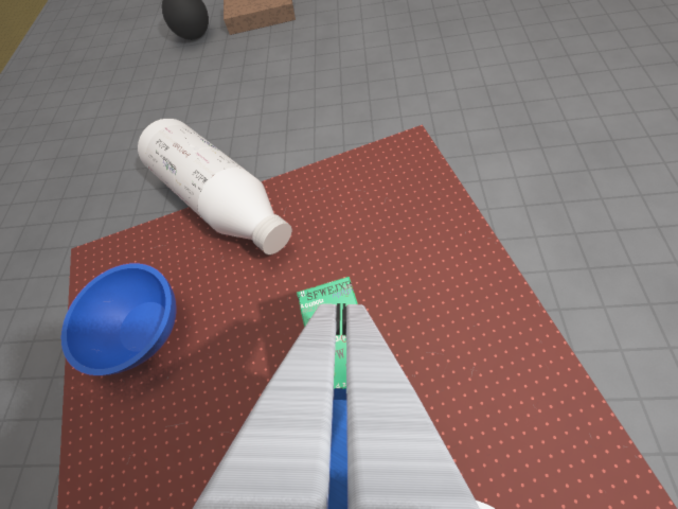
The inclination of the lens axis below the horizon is 63 degrees.
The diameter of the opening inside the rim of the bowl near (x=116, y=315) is 0.075 meters.
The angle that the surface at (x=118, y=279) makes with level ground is 72 degrees.
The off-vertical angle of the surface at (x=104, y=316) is 35 degrees.
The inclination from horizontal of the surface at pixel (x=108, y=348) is 51 degrees.
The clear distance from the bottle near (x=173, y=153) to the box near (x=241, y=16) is 0.207 meters.
